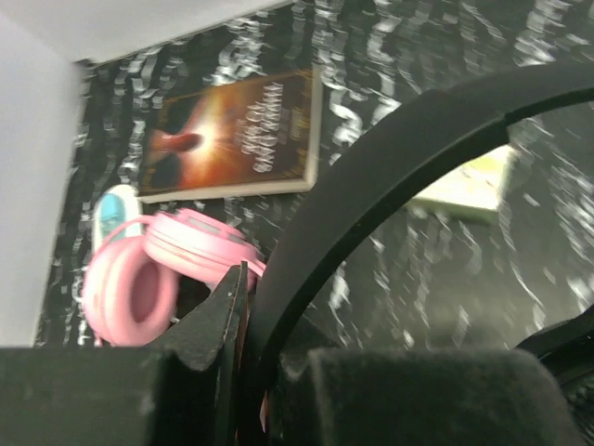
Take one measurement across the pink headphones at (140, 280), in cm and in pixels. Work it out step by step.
Actual size ≈ 14.9 cm
Edge pixels: (84, 311), (235, 229)
Size in pixels = √((235 − 84)² + (311 − 229)²) = 172 px
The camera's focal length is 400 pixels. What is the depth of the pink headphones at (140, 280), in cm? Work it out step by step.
Depth = focal length × actual size ÷ size in pixels = 400 × 14.9 ÷ 172 = 34.7 cm
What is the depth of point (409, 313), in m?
0.33
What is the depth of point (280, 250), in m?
0.09
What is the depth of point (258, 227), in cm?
41.1
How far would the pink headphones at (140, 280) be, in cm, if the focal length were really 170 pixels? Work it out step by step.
Depth = focal length × actual size ÷ size in pixels = 170 × 14.9 ÷ 172 = 14.7 cm
